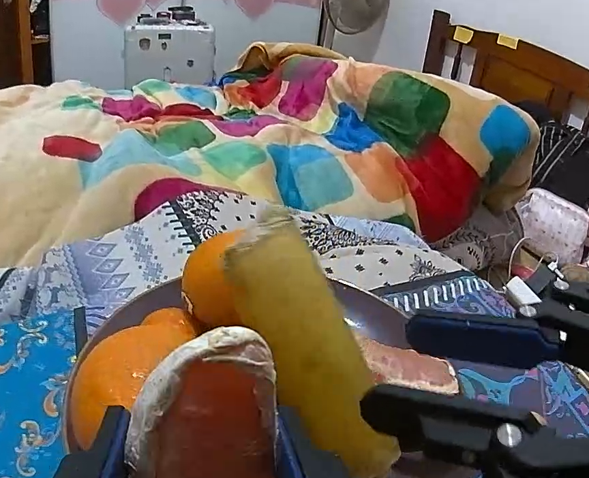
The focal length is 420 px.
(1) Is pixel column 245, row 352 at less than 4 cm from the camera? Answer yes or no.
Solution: No.
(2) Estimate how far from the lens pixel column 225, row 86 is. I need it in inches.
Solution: 41.3 in.
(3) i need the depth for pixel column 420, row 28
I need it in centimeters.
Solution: 162.5 cm.
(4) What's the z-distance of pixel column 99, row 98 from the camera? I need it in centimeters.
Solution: 78.3 cm.
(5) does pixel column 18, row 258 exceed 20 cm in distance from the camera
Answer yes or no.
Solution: Yes.
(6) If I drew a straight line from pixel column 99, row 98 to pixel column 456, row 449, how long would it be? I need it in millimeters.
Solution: 892 mm.
